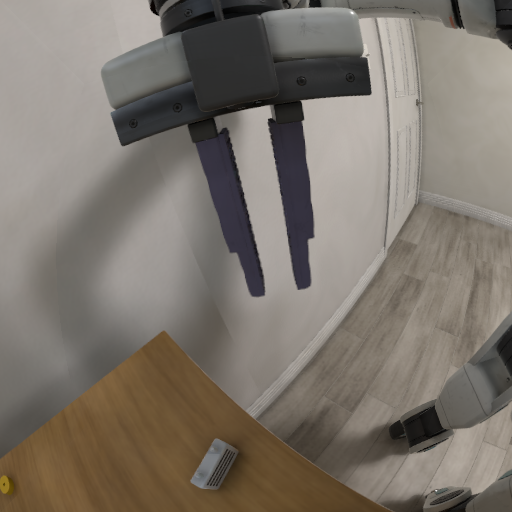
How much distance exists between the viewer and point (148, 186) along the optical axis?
1.264ft

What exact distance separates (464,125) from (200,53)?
7.451 feet

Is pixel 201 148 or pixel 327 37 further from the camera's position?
pixel 201 148

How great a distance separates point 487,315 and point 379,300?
68.4 centimetres

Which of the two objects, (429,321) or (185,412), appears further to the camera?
(429,321)

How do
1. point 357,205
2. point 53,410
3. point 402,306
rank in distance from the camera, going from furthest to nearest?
point 402,306 > point 357,205 > point 53,410

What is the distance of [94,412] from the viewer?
234mm

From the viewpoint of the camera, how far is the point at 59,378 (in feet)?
1.115

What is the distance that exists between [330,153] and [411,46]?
4.978ft

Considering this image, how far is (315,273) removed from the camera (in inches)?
35.00

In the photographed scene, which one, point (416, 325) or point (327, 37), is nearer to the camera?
point (327, 37)

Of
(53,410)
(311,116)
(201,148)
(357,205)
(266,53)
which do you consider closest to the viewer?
(266,53)

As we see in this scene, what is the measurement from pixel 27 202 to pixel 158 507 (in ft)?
1.322

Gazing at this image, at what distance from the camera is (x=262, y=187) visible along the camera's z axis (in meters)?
0.573

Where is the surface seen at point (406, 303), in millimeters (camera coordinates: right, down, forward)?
(832, 263, 1220)

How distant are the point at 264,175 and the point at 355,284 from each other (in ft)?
3.044

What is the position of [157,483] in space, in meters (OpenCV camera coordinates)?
(-0.097, 0.223, 0.165)

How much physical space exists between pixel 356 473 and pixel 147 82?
113.3 cm

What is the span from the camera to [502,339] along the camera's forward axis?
0.259 metres

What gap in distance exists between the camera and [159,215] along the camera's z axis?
0.417 meters

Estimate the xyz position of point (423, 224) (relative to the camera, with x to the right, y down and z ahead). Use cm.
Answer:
(134.9, -25.4, 173.1)

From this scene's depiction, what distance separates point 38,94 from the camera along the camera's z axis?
206 mm

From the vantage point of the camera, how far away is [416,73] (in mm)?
1286
